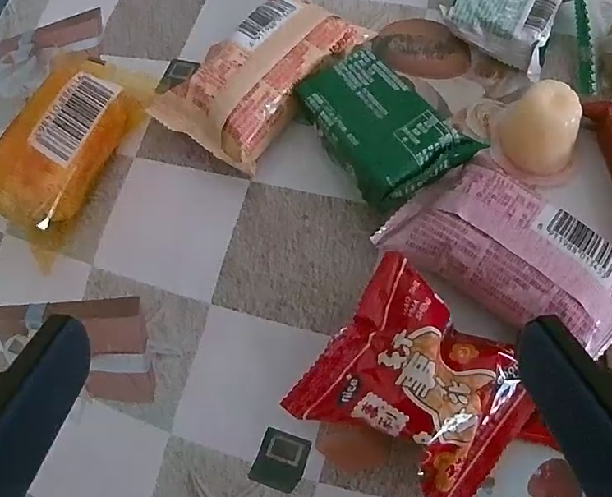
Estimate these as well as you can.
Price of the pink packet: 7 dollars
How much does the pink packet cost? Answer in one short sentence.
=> The pink packet costs 7 dollars.
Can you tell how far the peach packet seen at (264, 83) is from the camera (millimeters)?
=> Somewhere near 222 mm.
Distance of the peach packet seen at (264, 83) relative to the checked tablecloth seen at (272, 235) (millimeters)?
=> Looks like 70 mm.
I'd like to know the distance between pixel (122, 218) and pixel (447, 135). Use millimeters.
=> It comes to 161 mm.
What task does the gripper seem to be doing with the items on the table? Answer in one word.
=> Picking
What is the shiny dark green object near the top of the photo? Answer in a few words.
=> A sealed wrapped packet
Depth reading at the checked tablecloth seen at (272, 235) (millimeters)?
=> The depth is 230 mm.
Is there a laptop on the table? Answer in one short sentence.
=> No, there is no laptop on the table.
